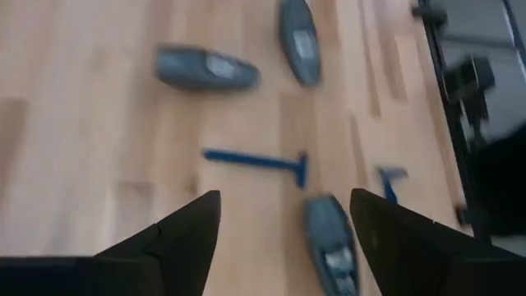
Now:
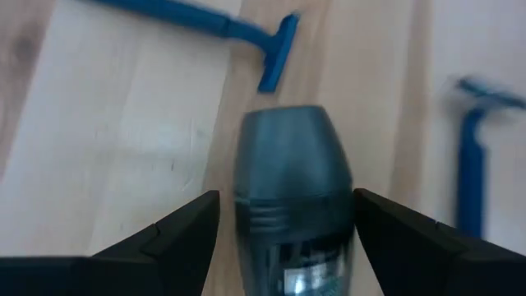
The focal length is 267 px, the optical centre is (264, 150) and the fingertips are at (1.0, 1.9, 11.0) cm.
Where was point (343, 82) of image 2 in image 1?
[331, 176]
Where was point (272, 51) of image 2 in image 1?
[300, 172]
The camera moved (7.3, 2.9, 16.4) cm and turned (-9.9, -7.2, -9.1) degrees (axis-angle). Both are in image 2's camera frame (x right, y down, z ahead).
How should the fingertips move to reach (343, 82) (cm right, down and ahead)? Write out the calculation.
Same point in image 1: (331, 176)
Lens distortion: small
Without the rotation = (331, 176) rotated by (9.9, 7.2, 9.1) degrees = (366, 143)
Disparity in y = 143 - 82 = 61 px
Pixels from centre = 143 - 150 = -7 px
Depth = (focal length * move down - pixels from centre * move ahead) / disparity = (267 * 2.9 - (-7) * 16.4) / 61 = (774.3 - (-114.8)) / 61 = 889.1 / 61 = 14.6 cm
Right of the camera = (x - centre x) * depth / focal length = (343 - 264) * 14.6 / 267 = 4.3 cm
Down from the camera = (y - centre y) * depth / focal length = (82 - 150) * 14.6 / 267 = -3.7 cm
From the fingertips = (right, down, depth) - fingertips = (4.3, -3.7, 14.6) - (1.0, 1.9, 11.0) = (3.3, -5.6, 3.6) cm
Would the fingertips close on that exact spot? no
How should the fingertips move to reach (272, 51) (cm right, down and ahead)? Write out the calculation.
Same point in image 1: (300, 172)
Lens distortion: small
Without the rotation = (300, 172) rotated by (9.9, 7.2, 9.1) degrees = (334, 134)
Disparity in y = 134 - 51 = 83 px
Pixels from centre = 134 - 150 = -16 px
Depth = (focal length * move down - pixels from centre * move ahead) / disparity = (267 * 2.9 - (-16) * 16.4) / 83 = (774.3 - (-262.4)) / 83 = 1036.7 / 83 = 12.5 cm
Right of the camera = (x - centre x) * depth / focal length = (272 - 264) * 12.5 / 267 = 0.4 cm
Down from the camera = (y - centre y) * depth / focal length = (51 - 150) * 12.5 / 267 = -4.6 cm
From the fingertips = (right, down, depth) - fingertips = (0.4, -4.6, 12.5) - (1.0, 1.9, 11.0) = (-0.6, -6.5, 1.5) cm
Would the fingertips close on that exact spot? no
